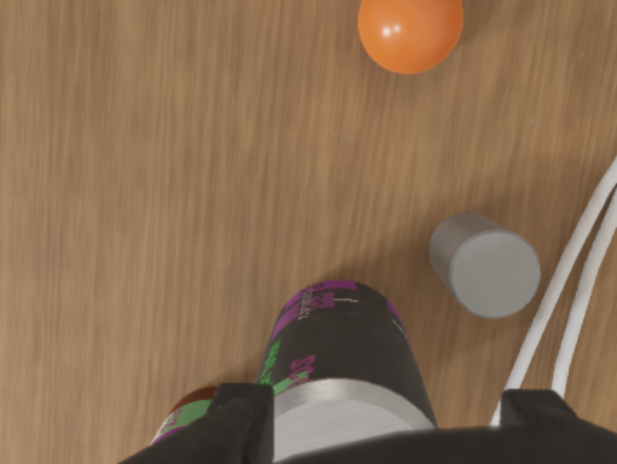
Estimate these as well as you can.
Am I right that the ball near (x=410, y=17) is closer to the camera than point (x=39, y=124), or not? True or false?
True

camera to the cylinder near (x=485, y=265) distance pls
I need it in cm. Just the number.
21.8

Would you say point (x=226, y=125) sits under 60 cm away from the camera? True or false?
True

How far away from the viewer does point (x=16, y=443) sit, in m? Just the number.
0.299

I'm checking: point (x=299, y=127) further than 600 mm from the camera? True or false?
False

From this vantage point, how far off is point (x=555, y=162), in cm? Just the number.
26.1

